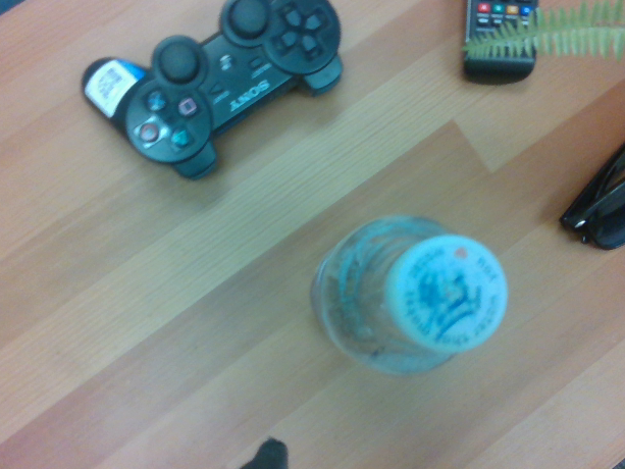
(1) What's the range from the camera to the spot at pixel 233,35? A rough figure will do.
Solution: 14 in.
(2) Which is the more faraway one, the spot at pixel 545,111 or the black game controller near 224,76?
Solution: The spot at pixel 545,111.
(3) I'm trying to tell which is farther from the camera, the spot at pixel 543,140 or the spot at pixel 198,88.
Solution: The spot at pixel 543,140.
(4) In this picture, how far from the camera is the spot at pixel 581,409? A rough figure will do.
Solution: 15 in.
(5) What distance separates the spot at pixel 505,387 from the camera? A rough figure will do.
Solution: 15 in.
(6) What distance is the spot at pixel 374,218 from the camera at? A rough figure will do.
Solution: 15 in.
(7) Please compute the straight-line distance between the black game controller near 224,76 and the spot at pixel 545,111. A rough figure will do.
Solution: 8 in.
